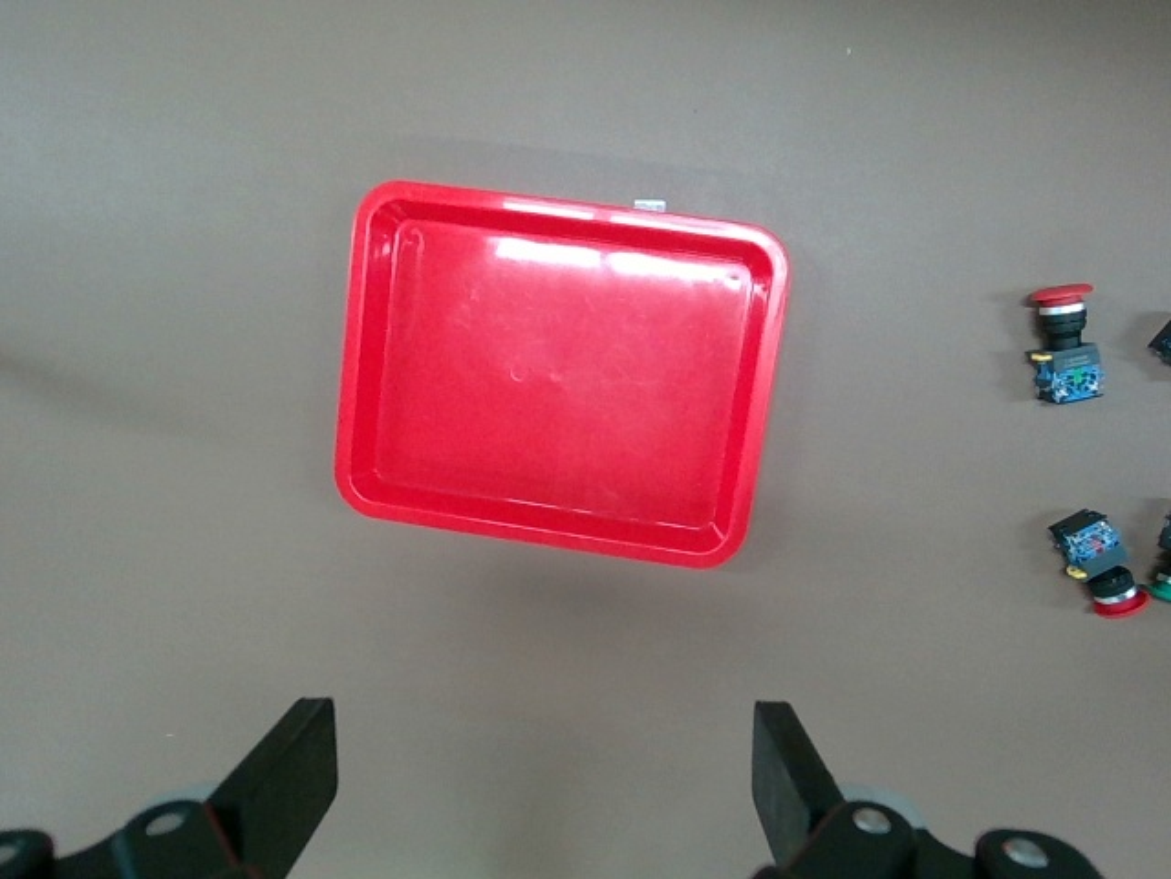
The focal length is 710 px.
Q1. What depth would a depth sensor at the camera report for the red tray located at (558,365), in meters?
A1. 0.57 m

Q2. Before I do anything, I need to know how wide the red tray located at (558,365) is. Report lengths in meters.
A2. 0.33 m

